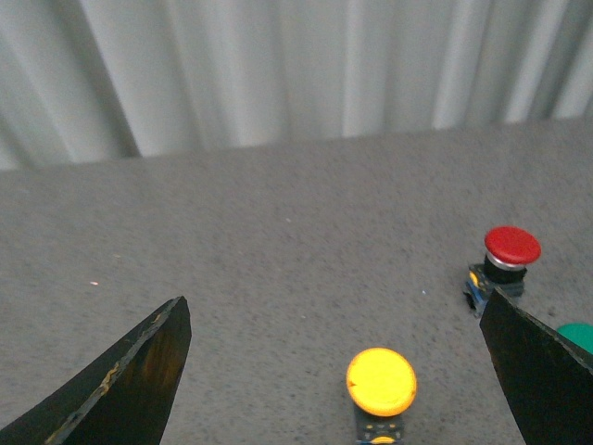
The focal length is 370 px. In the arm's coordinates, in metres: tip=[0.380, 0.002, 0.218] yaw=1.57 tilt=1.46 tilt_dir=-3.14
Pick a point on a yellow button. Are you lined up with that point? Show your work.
Yellow button: pixel (380, 375)
Where the gripper would land, going straight down: below the picture
Gap right in the picture ≈ 0.030 m
Gap up in the picture ≈ 0.049 m
Picture right, in the arm's axes = (cos(yaw), sin(yaw)) = (cos(1.57), sin(1.57)) = (0.001, 1.000)
Picture up, in the arm's axes = (-sin(yaw), cos(yaw)) = (-1.000, 0.001)
Move = gap right × picture right + gap up × picture up = 0.030 × (0.001, 1.000) + 0.049 × (-1.000, 0.001) = (-0.049, 0.030) m
Goal = tip + move = (0.380, 0.002) + (-0.049, 0.030) = (0.331, 0.032) m
Length of the move = √((-0.049)² + 0.030²) = 0.057 m
Lined up (within 0.02 m)? 0.057 ≥ 0.02, so no
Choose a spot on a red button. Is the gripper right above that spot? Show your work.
Red button: pixel (510, 243)
Where the gripper would land, going straight down: below the picture
Gap right in the picture ≈ 0.144 m
Gap up in the picture ≈ 0.145 m
Picture right, in the arm's axes = (cos(yaw), sin(yaw)) = (cos(1.57), sin(1.57)) = (0.001, 1.000)
Picture up, in the arm's axes = (-sin(yaw), cos(yaw)) = (-1.000, 0.001)
Move = gap right × picture right + gap up × picture up = 0.144 × (0.001, 1.000) + 0.145 × (-1.000, 0.001) = (-0.145, 0.144) m
Goal = tip + move = (0.380, 0.002) + (-0.145, 0.144) = (0.235, 0.146) m
Length of the move = √((-0.145)² + 0.144²) = 0.204 m
Lined up (within 0.02 m)? 0.204 ≥ 0.02, so no
